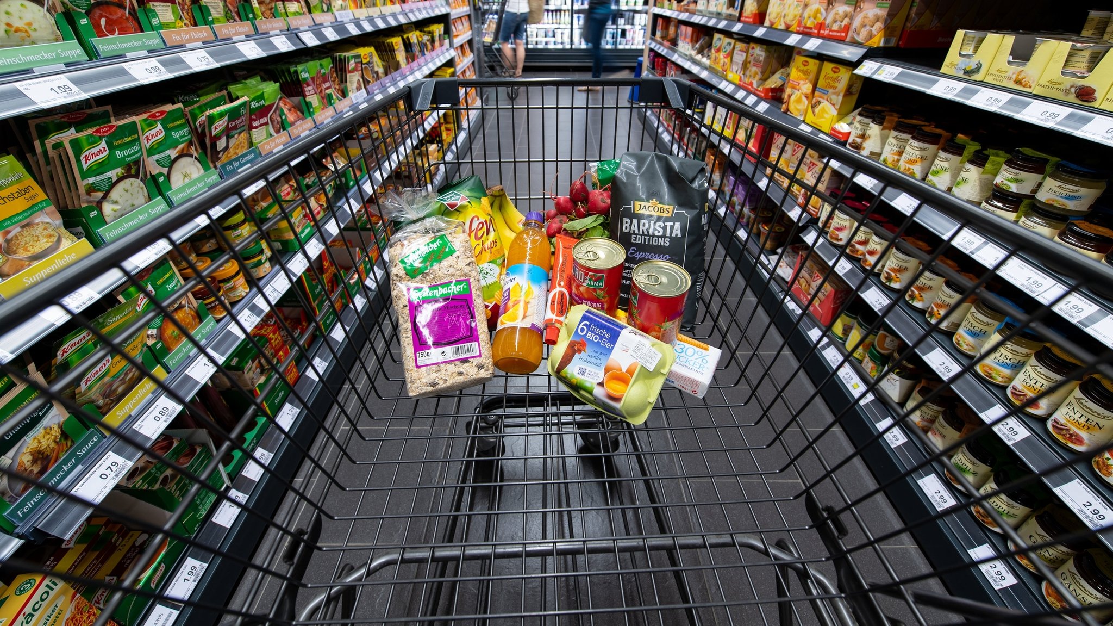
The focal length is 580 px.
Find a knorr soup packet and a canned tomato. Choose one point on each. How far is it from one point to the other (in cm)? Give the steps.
Knorr soup packet: at (109, 168), depth ≈ 98.6 cm
Canned tomato: at (658, 298), depth ≈ 74.0 cm
Offset in the image plane ≈ 91.9 cm
Depth offset = 98.6 − 74.0 = 24.6 cm
Straight-line distance = √(offset in the image plane² + depth offset²) = √(91.9² + 24.6²) = 95.1 cm
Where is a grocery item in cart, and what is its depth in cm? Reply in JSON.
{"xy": [439, 309], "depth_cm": 79.4}
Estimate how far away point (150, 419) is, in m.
1.009
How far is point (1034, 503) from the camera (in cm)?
113.4
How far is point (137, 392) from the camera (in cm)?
103.3
